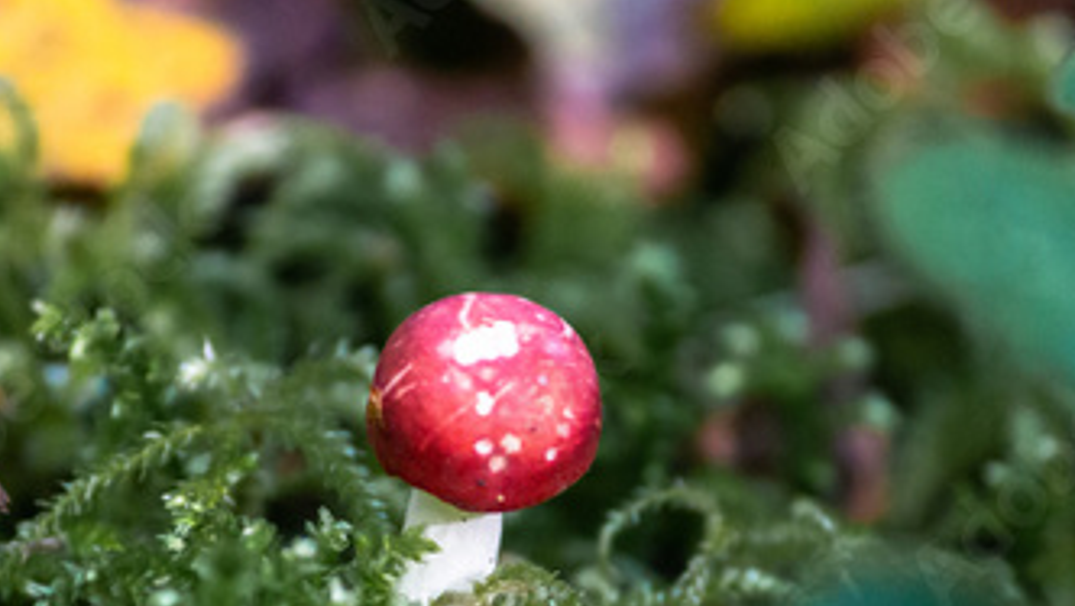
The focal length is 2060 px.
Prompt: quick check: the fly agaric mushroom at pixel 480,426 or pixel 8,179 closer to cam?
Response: The fly agaric mushroom at pixel 480,426

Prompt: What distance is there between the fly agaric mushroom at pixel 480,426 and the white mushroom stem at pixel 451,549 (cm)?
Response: 2.1 cm

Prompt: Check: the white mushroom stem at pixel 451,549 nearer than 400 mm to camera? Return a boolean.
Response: True

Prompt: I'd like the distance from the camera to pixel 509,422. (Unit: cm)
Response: 20.6 cm

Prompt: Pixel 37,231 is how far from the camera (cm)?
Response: 30.2 cm

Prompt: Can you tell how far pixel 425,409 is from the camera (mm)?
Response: 206 mm

